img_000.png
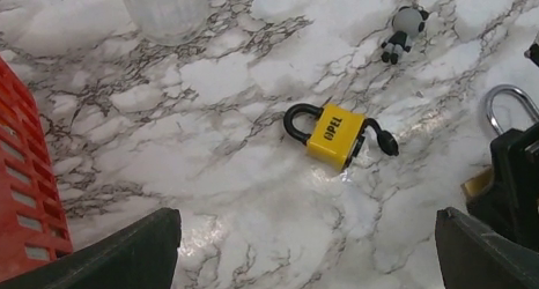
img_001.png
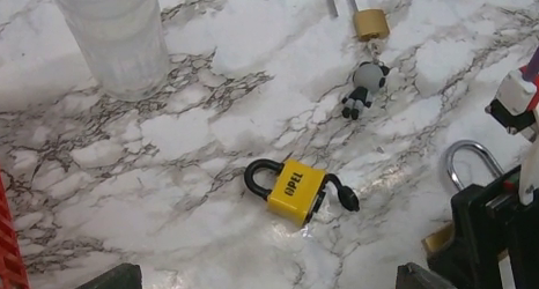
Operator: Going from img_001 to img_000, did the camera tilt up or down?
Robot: down
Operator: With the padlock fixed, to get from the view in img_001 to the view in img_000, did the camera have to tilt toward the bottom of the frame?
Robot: yes
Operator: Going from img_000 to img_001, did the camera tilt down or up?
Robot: up
